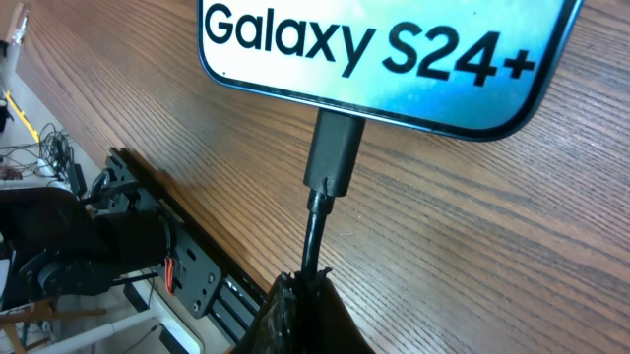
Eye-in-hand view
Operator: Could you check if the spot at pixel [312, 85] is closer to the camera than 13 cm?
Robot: yes
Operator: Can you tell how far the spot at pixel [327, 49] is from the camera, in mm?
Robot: 68
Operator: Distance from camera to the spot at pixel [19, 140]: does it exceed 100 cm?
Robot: yes
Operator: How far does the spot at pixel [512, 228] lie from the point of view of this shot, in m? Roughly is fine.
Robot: 0.21
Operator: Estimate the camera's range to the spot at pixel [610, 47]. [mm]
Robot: 189
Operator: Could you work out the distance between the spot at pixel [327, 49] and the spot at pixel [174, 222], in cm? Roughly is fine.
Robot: 32
